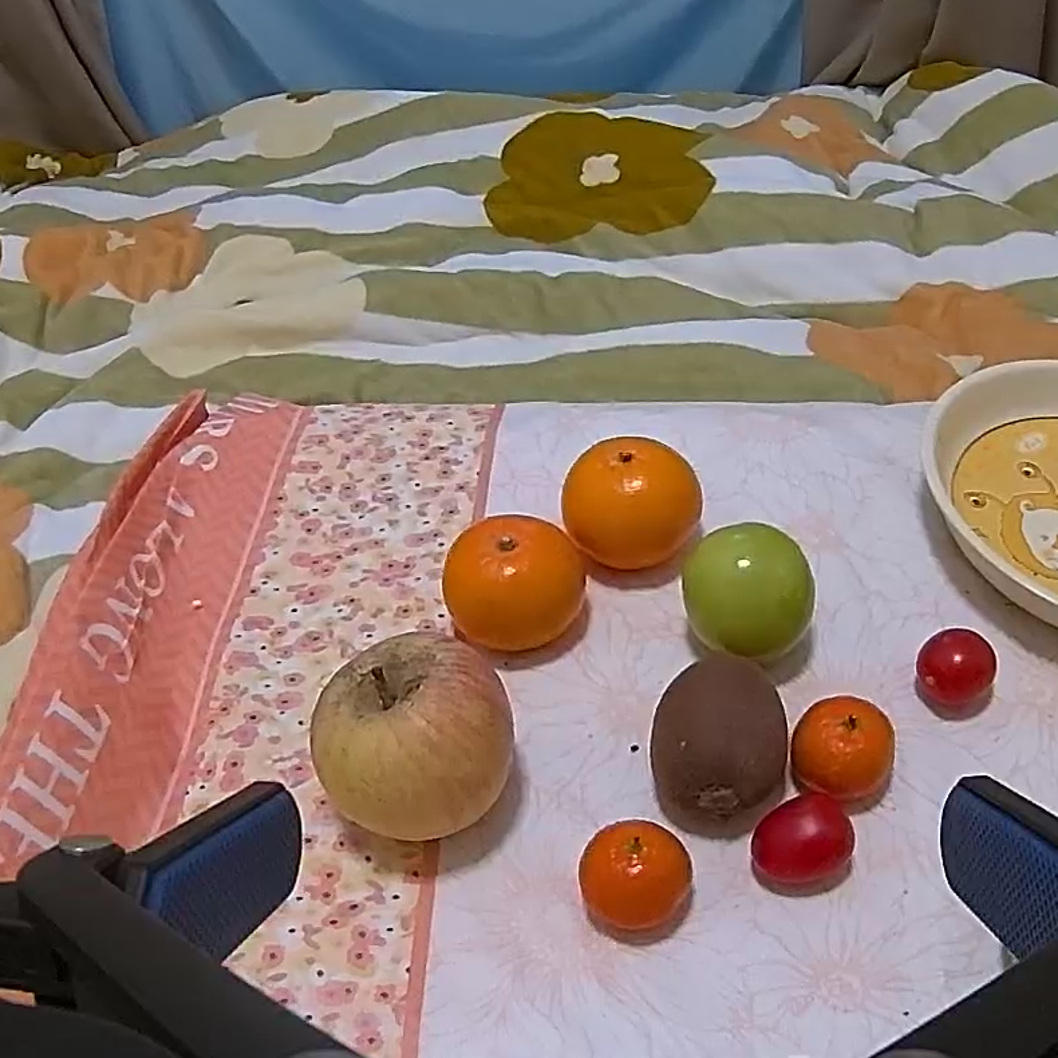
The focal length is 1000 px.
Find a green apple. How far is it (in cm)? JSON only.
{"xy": [745, 579], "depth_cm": 37.7}
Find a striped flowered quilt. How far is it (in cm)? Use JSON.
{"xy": [8, 312], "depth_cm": 92.7}
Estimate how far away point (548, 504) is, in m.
0.474
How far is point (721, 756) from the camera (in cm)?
33.6
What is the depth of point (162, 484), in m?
0.465
